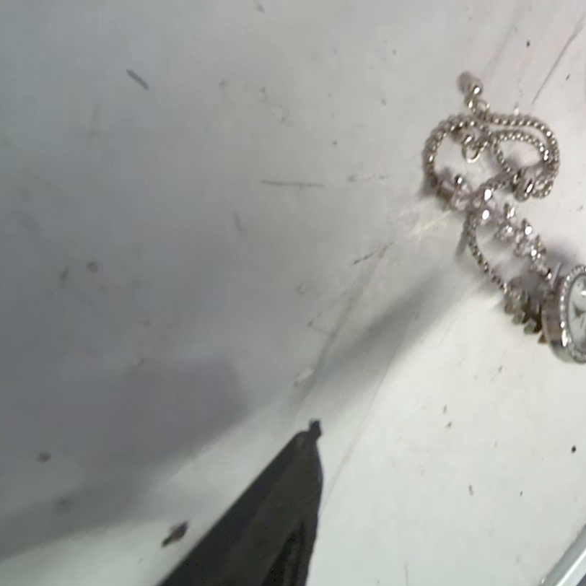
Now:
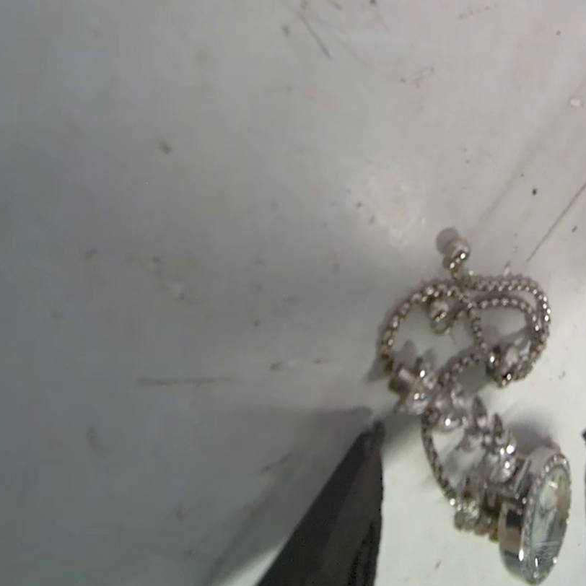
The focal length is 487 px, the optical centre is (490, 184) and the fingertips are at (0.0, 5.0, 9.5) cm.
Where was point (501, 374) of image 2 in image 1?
[523, 191]
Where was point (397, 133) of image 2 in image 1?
out of view
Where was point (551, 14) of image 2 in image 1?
out of view
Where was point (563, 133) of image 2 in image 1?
out of view
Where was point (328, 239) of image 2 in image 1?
[376, 79]
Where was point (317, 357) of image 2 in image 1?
[380, 173]
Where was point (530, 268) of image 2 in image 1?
[535, 109]
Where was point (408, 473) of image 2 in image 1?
[464, 278]
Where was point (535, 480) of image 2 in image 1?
[566, 282]
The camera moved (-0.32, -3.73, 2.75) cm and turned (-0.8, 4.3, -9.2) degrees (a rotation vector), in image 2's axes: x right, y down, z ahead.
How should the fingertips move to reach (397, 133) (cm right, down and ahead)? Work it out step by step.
Match in image 1: out of view, so can't triangulate
Depth by eye ≈ 8.3 cm
Right of the camera = (x − centre x) × depth ÷ focal length = (397 − 490) × 8.3 ÷ 487 = -1.6 cm
Down from the camera = (y − centre y) × depth ÷ focal length = (133 − 184) × 8.3 ÷ 487 = -0.9 cm
From the fingertips = (right, down, depth) − fingertips = (-1.6, -0.9, 8.3) − (0.0, 5.0, 9.5) = (-1.6, -5.9, -1.2) cm
Between the fingers? no
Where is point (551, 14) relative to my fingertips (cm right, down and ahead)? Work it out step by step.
Match in image 1: out of view, so can't triangulate
Depth by eye ≈ 9.4 cm
Right of the camera ≈ 1.2 cm
Down from the camera ≈ -3.1 cm
From the fingertips = (right, down, depth) − fingertips = (1.2, -3.1, 9.4) − (0.0, 5.0, 9.5) = (1.2, -8.1, -0.1) cm
Between the fingers? no
